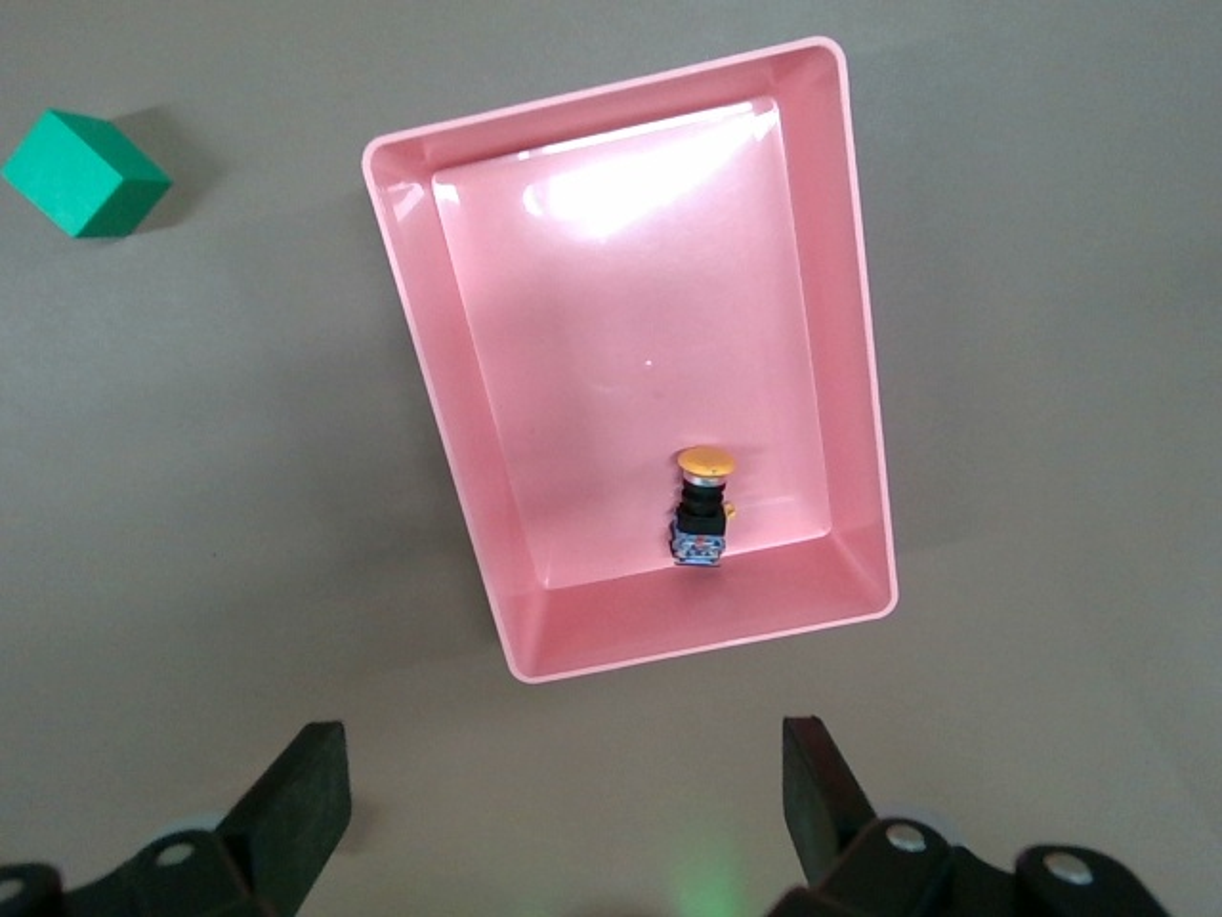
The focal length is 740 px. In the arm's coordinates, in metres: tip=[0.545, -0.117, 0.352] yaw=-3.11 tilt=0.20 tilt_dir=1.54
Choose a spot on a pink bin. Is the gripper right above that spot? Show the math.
Pink bin: at (631, 258)
Where the gripper would land: (599, 387)
Offset right in the image ≈ 0.022 m
Offset up in the image ≈ 0.085 m
Image right, in the arm's axes = (cos(yaw), sin(yaw)) = (cos(-3.11), sin(-3.11)) = (-1.000, -0.032)
Image up, in the arm's axes = (-sin(yaw), cos(yaw)) = (0.032, -1.000)
Move = offset right * image right + offset up * image up = 0.022 * (-1.000, -0.032) + 0.085 * (0.032, -1.000) = (-0.019, -0.086) m
Goal = tip + move = (0.545, -0.117) + (-0.019, -0.086) = (0.526, -0.203) m
Distance to move = sqrt((-0.019)^2 + (-0.086)^2) = 0.088 m
Lined up (within 0.02 m)? 0.088 >= 0.02, so no
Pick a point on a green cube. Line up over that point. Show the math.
Green cube: at (73, 167)
Where the gripper would land: (599, 387)
Offset right in the image ≈ -0.290 m
Offset up in the image ≈ 0.142 m
Image right, in the arm's axes = (cos(yaw), sin(yaw)) = (cos(-3.11), sin(-3.11)) = (-1.000, -0.032)
Image up, in the arm's axes = (-sin(yaw), cos(yaw)) = (0.032, -1.000)
Move = offset right * image right + offset up * image up = -0.290 * (-1.000, -0.032) + 0.142 * (0.032, -1.000) = (0.295, -0.133) m
Goal = tip + move = (0.545, -0.117) + (0.295, -0.133) = (0.840, -0.250) m
Distance to move = sqrt(0.295^2 + (-0.133)^2) = 0.324 m
Lined up before moving (within 0.02 m)? 0.324 >= 0.02, so no
